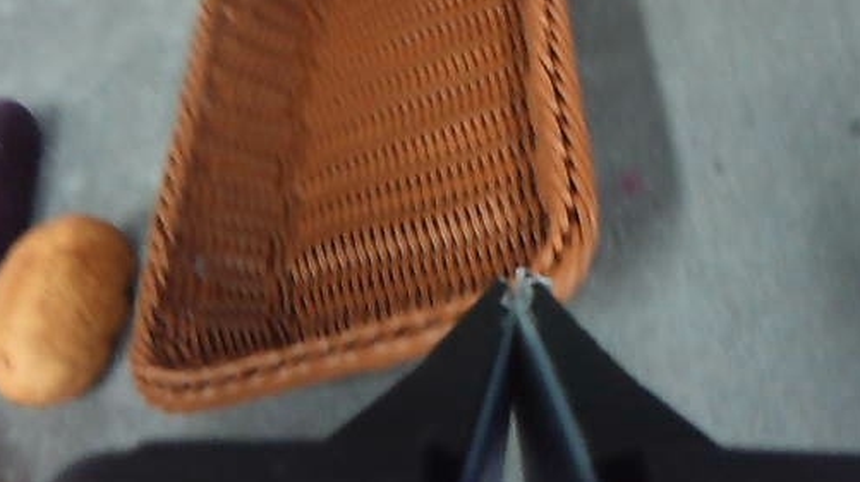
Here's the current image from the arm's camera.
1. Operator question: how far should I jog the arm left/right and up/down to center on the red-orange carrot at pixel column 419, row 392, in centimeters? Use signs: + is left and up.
not in this picture
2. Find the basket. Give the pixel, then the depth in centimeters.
column 375, row 105, 39.3 cm
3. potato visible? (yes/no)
yes
